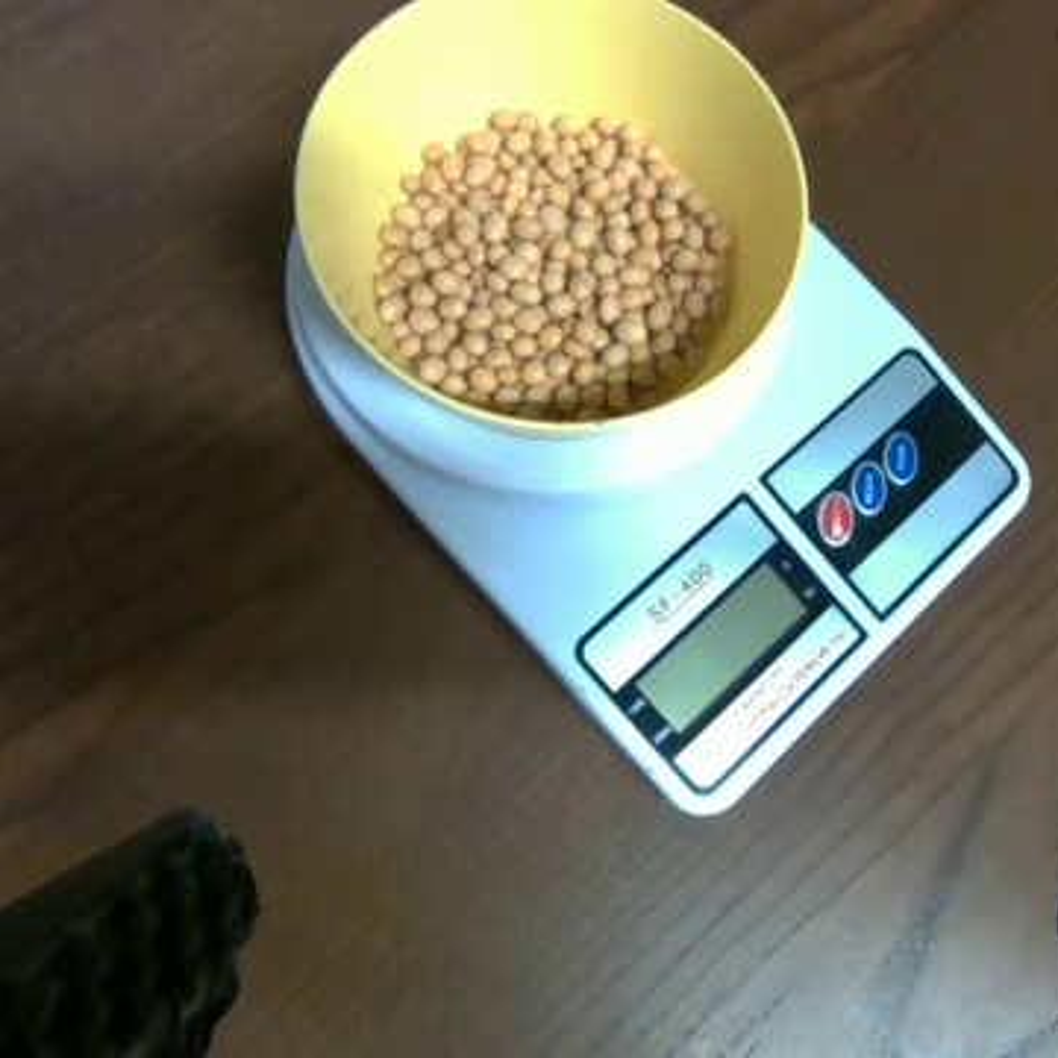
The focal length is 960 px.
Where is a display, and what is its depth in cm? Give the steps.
Position in the image: (756, 615)
Edges: (655, 710), (785, 587)
Apparent span = √((785 - 655)² + (710 - 587)²) = 179 px
True span ≈ 5.1 cm
Depth = focal length · true span / apparent span = 960 · 5.1 / 179 = 27.4 cm
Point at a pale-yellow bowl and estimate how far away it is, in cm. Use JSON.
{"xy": [627, 60], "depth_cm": 25.2}
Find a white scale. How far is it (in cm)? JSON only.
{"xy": [709, 568], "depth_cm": 27.0}
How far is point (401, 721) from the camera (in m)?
0.268
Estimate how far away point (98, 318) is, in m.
0.284
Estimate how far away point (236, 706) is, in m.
0.263
